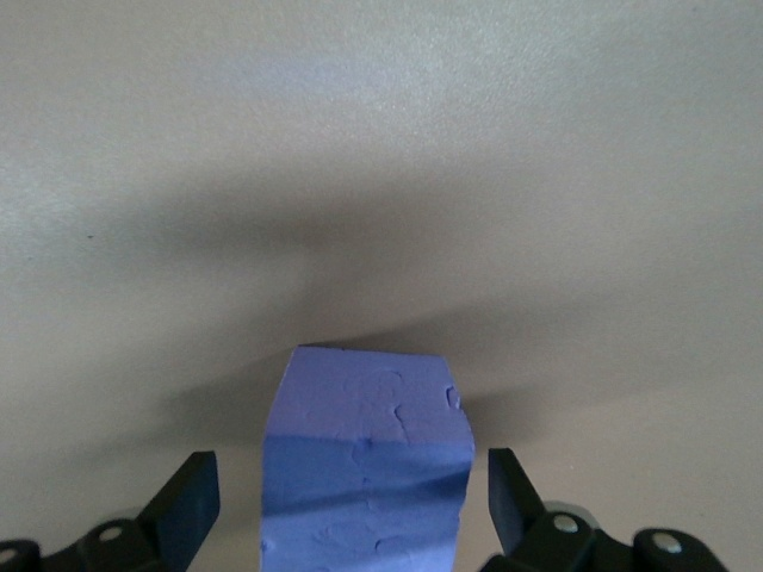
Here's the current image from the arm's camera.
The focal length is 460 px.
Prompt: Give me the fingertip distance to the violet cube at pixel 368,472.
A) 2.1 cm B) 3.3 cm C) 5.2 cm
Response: B) 3.3 cm

